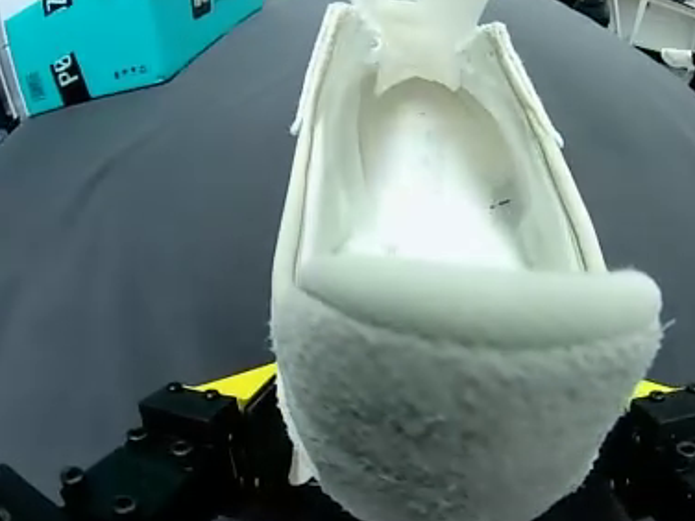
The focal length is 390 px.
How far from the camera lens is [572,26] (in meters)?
0.504

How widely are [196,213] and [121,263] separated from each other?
0.056 m

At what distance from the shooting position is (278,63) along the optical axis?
38.3 cm

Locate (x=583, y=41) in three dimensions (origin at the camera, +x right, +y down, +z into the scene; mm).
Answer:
(343, -333, 442)

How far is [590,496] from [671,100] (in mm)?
444

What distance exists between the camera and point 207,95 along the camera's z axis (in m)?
0.341

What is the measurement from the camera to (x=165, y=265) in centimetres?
19.7

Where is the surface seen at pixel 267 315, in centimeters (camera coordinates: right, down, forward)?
(-3.6, 2.4, 17.1)

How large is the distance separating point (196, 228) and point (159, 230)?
0.027m

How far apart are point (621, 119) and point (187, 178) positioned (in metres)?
0.364

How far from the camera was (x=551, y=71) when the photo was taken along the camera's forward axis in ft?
1.129

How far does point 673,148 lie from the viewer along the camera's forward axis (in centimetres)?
23.7

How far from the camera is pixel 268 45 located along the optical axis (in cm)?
43.8

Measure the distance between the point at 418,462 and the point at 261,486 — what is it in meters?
0.048

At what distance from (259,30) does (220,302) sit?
1.588 ft

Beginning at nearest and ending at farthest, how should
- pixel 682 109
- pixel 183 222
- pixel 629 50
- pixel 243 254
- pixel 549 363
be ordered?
1. pixel 549 363
2. pixel 243 254
3. pixel 183 222
4. pixel 682 109
5. pixel 629 50

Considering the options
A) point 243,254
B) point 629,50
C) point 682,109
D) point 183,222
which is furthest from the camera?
point 629,50

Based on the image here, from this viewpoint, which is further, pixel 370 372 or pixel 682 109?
pixel 682 109

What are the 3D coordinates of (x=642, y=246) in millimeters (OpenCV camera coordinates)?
(162, -4, 173)

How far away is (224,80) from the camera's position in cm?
36.5

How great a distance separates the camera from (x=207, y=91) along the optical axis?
348 mm

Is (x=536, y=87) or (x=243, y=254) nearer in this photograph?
(x=243, y=254)

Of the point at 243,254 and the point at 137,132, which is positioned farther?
the point at 137,132
